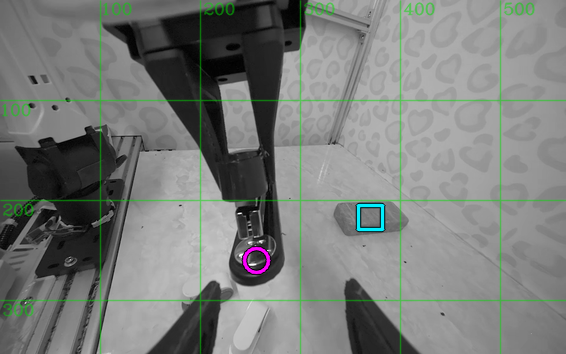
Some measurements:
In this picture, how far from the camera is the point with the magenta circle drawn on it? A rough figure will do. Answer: about 0.12 m
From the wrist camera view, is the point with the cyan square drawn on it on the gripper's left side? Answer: nope
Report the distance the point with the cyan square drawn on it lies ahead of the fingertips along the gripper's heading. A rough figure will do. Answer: about 0.29 m
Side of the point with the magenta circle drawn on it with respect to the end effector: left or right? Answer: left
